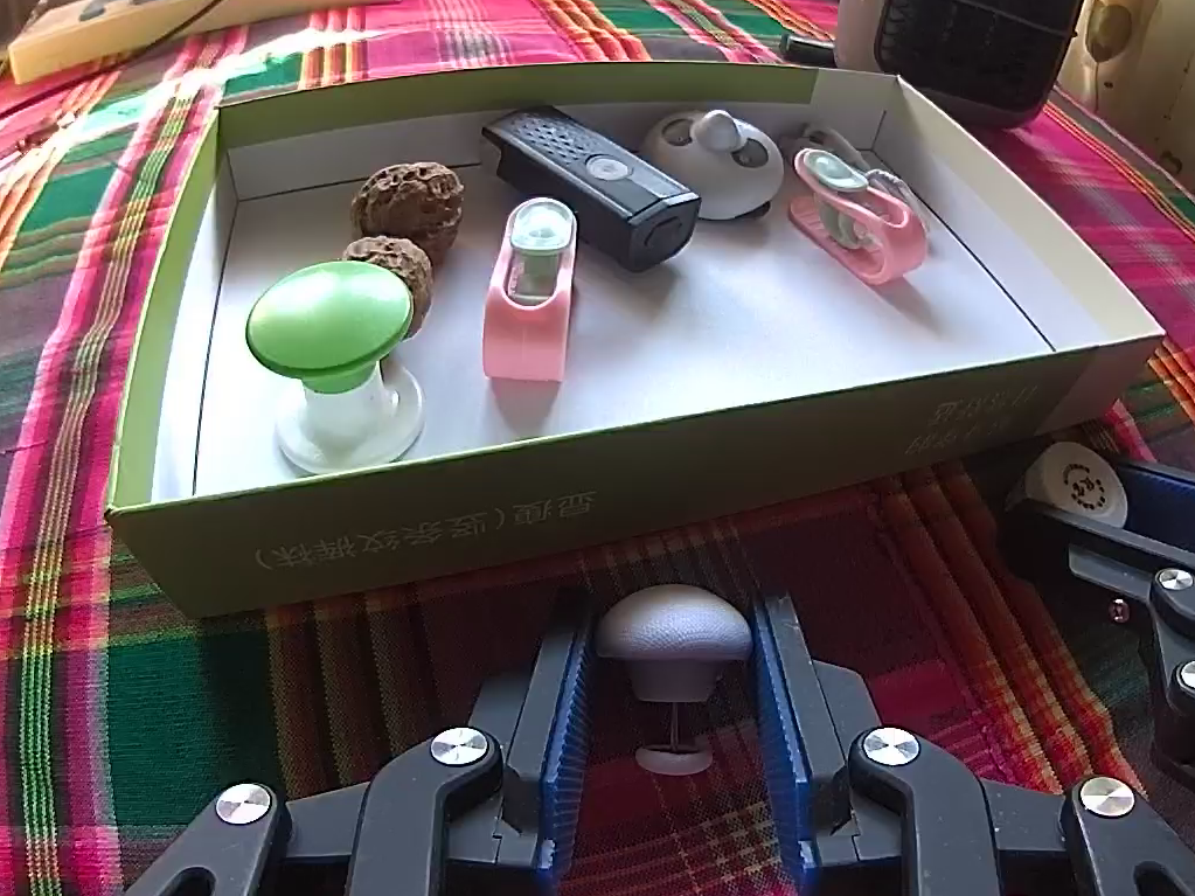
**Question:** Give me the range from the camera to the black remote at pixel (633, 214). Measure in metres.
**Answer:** approximately 0.17 m

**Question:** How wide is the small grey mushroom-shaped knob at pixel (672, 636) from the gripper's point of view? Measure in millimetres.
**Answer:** approximately 19 mm

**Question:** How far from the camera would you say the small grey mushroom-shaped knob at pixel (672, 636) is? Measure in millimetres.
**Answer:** approximately 106 mm

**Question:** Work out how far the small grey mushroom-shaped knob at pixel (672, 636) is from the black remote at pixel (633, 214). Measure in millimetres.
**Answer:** approximately 109 mm

